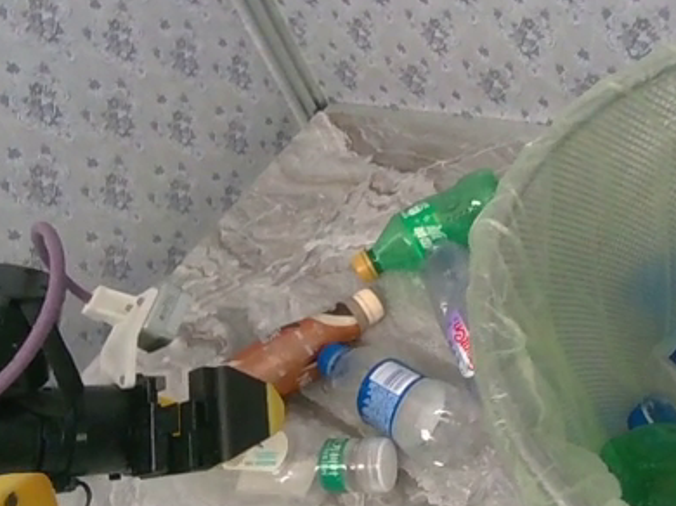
the point at (75, 473) depth (from camera) (meters): 0.406
deeper of the point at (448, 399) and the bin at (645, 175): point at (448, 399)
camera-nearest of the point at (456, 89) and the point at (541, 475): point at (541, 475)
viewer distance to the point at (271, 70) (meters): 0.946
depth reading for the point at (588, 321) (meters): 0.332
the point at (429, 281) camera range (meters): 0.603
